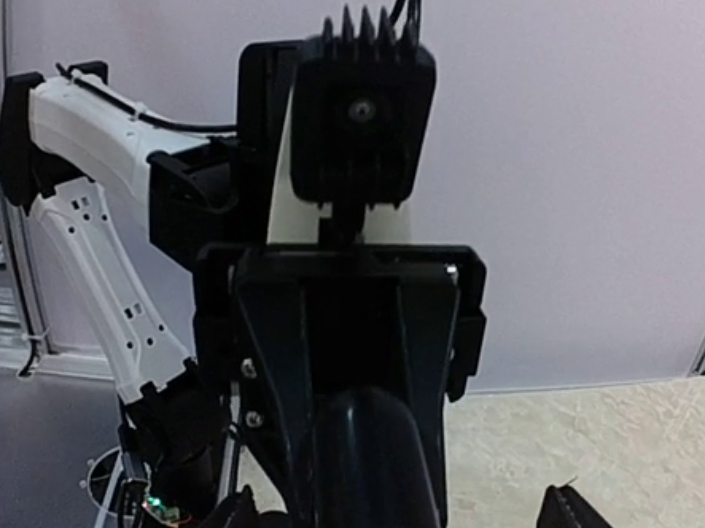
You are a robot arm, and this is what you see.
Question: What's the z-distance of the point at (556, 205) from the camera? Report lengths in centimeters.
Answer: about 62.3 centimeters

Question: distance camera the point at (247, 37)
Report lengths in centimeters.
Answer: about 51.5 centimeters

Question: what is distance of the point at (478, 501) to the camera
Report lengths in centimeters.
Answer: about 52.4 centimeters

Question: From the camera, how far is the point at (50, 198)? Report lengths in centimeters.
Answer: about 40.6 centimeters

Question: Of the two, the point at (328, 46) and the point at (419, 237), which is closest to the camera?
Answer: the point at (328, 46)

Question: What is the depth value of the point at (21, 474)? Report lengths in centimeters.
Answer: about 48.5 centimeters

